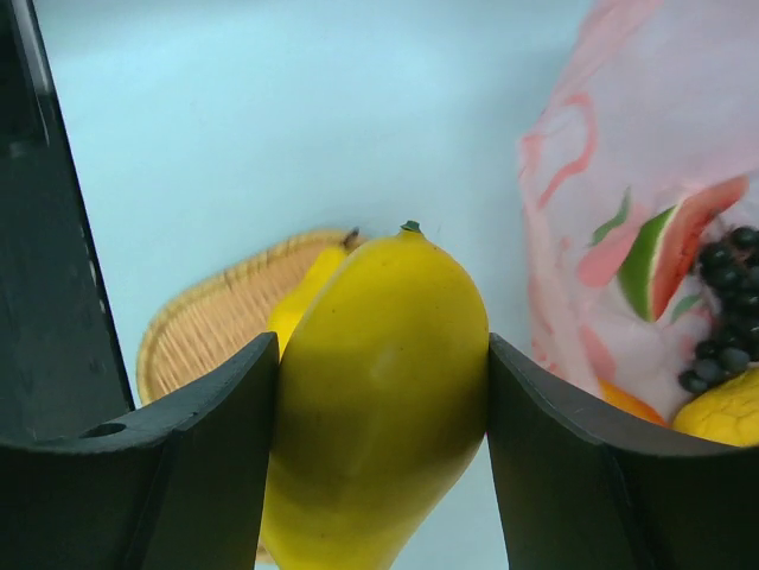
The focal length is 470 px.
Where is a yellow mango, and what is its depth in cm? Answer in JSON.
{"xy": [380, 392], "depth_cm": 11.0}
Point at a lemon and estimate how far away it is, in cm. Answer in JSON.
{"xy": [724, 410], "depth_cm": 34.2}
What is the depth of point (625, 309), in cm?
37.9
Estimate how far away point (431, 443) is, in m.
0.116
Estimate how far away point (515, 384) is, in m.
0.107
